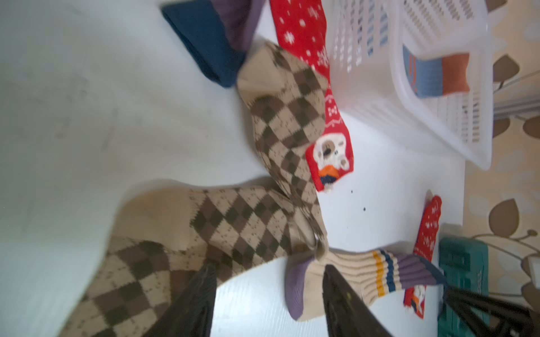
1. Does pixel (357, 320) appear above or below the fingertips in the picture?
below
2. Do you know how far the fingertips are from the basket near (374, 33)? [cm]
20.9 cm
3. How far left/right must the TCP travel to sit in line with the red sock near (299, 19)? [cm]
3.5 cm to the right
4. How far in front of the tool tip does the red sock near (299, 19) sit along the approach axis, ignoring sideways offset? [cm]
20.4 cm
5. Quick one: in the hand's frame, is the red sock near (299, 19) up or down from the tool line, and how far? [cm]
13.2 cm up
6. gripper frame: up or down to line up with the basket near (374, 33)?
up
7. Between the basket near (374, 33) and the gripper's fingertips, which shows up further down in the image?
the gripper's fingertips
